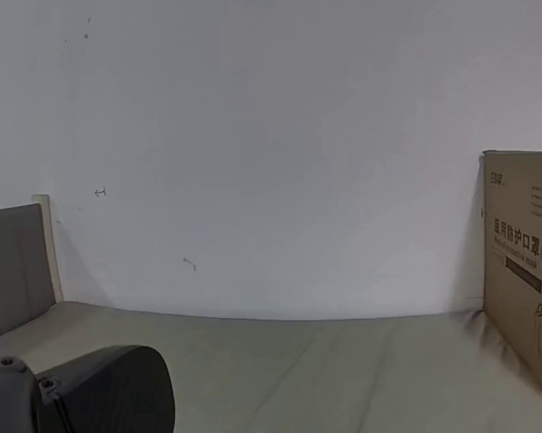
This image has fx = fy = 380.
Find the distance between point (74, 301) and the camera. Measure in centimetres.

137.3

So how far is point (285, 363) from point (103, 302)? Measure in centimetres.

79.1

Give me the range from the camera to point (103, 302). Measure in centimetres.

136.2

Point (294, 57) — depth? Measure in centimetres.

107.9

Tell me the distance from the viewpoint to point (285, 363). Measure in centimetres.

91.4

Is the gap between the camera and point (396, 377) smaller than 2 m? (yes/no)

yes

